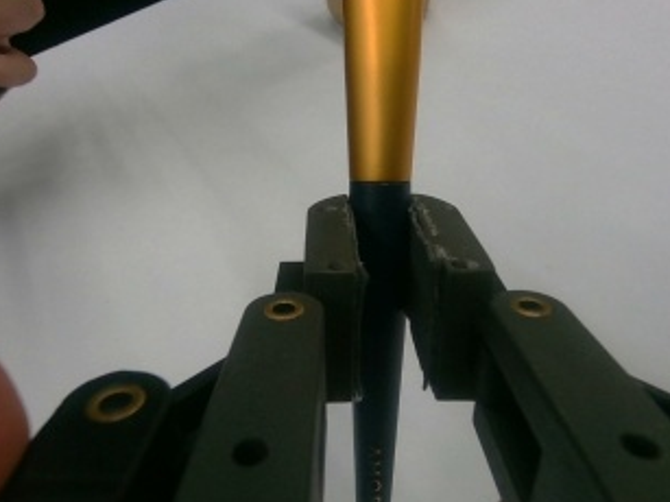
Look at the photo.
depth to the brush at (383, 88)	80 millimeters.
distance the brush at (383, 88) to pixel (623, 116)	234 millimeters.
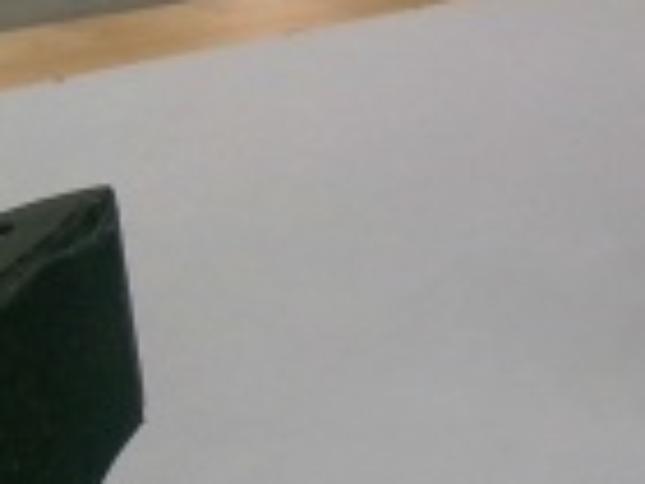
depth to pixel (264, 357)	304 millimeters.
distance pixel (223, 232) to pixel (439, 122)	125 millimeters.
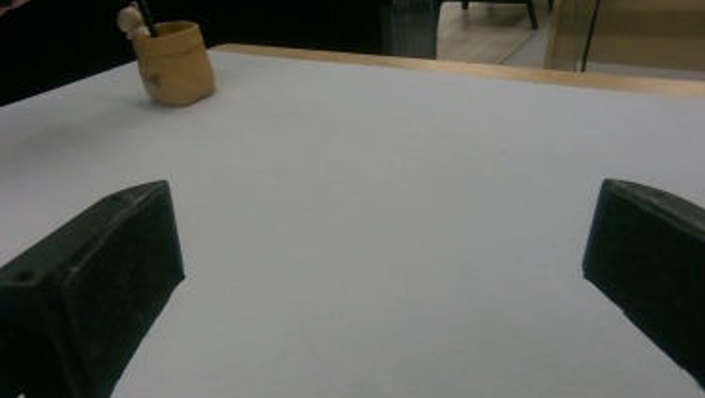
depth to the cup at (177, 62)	442 millimeters.
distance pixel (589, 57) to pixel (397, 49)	749 millimeters.
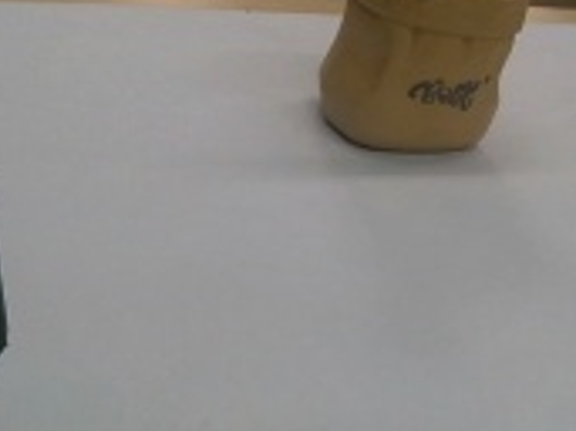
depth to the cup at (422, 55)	308 millimeters.
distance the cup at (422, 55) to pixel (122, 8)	220 millimeters.
